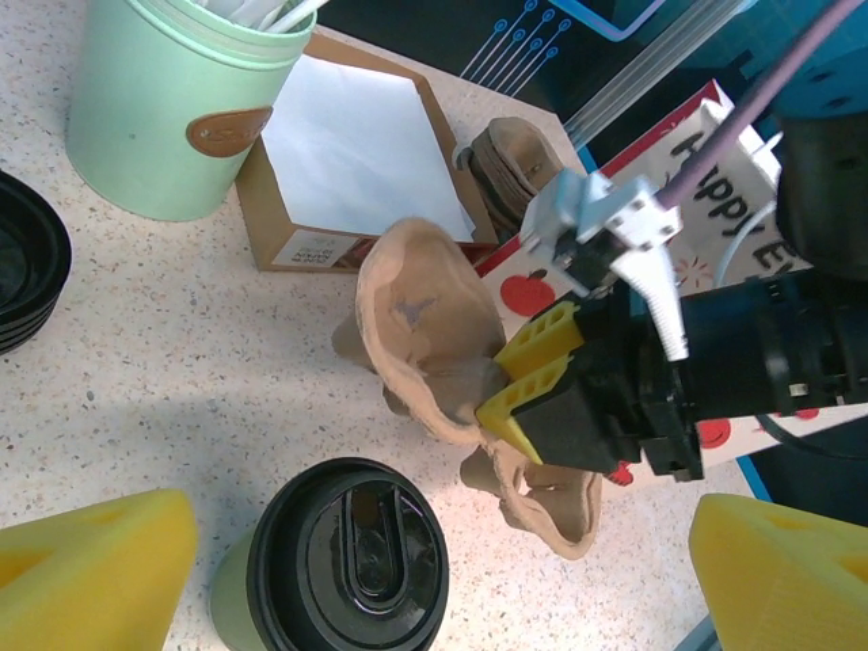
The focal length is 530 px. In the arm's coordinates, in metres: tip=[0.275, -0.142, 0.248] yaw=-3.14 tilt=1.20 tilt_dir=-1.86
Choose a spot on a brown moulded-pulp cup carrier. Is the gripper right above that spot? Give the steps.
Brown moulded-pulp cup carrier: at (423, 316)
Where the gripper would land: (141, 632)
Error right in the picture ≈ 0.079 m
Error up in the picture ≈ 0.157 m
Picture right, in the arm's axes = (cos(yaw), sin(yaw)) = (cos(-3.14), sin(-3.14)) = (-1.000, -0.002)
Picture up, in the arm's axes = (-sin(yaw), cos(yaw)) = (0.002, -1.000)
Move = error right × picture right + error up × picture up = 0.079 × (-1.000, -0.002) + 0.157 × (0.002, -1.000) = (-0.079, -0.157) m
Goal = tip + move = (0.275, -0.142) + (-0.079, -0.157) = (0.196, -0.299) m
Length of the move = √((-0.079)² + (-0.157)²) = 0.176 m
Lined up (within 0.02 m)? 0.176 ≥ 0.02, so no
